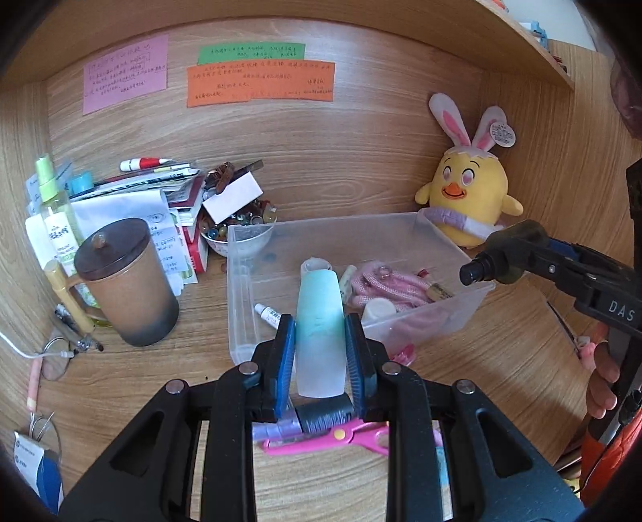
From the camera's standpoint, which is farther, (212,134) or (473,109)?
(473,109)

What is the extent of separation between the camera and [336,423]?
0.161 m

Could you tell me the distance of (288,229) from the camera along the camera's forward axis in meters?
0.284

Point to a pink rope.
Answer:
(385, 285)

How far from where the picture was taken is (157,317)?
0.669 feet

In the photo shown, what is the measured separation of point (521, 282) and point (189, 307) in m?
0.520

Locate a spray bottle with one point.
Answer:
[54, 213]

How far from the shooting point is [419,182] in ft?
1.460

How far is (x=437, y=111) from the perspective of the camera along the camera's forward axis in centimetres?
34.1

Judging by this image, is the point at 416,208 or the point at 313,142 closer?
the point at 313,142

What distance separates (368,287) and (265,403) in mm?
220

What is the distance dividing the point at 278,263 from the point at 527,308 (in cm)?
38.7

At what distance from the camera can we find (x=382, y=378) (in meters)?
0.071

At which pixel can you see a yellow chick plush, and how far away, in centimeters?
(468,193), 33.1 centimeters

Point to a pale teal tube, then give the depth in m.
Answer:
(321, 329), 0.109 m

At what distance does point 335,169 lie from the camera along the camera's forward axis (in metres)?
0.381

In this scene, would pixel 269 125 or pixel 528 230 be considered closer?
pixel 528 230

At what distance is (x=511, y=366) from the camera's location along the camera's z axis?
0.210 m

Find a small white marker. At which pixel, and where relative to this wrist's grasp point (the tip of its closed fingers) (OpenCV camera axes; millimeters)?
(268, 314), offset (-54, 19, 112)

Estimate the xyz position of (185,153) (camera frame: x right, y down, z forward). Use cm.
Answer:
(-19.5, -15.3, 28.9)

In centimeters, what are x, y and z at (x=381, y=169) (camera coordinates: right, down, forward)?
(10.5, -16.2, 40.5)

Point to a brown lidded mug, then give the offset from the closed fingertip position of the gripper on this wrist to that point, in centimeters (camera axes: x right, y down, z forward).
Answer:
[124,281], offset (-16.7, -1.7, 3.0)

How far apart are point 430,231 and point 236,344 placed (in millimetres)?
273
